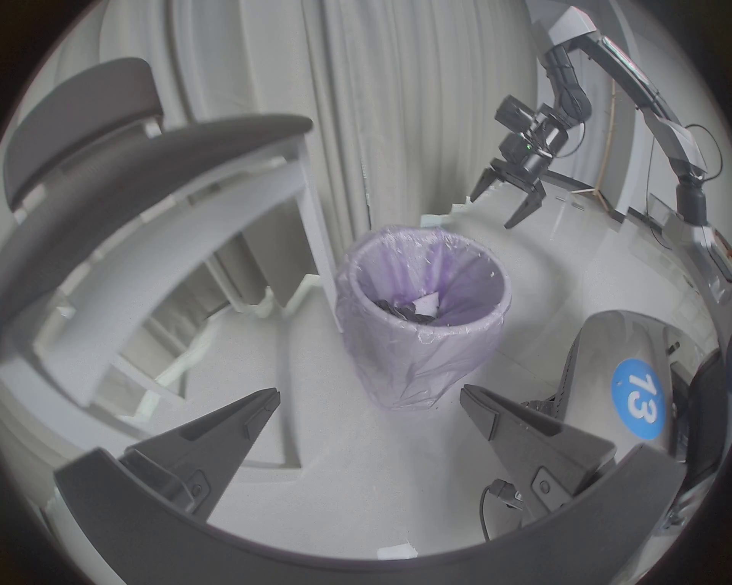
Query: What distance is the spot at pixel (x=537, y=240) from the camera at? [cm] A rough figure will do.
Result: 71 cm
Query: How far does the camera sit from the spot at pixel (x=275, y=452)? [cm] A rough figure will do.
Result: 29 cm
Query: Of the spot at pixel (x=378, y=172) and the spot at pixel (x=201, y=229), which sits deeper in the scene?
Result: the spot at pixel (x=378, y=172)
